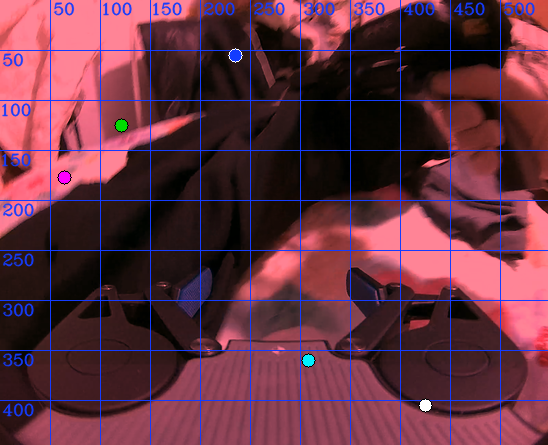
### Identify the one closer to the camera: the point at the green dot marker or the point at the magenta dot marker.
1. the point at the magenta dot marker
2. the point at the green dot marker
1.

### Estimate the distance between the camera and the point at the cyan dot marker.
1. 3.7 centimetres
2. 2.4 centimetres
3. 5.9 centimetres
3.

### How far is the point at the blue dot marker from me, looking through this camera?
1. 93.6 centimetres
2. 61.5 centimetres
1.

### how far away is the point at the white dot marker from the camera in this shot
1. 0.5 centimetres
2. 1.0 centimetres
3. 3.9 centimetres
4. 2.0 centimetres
3.

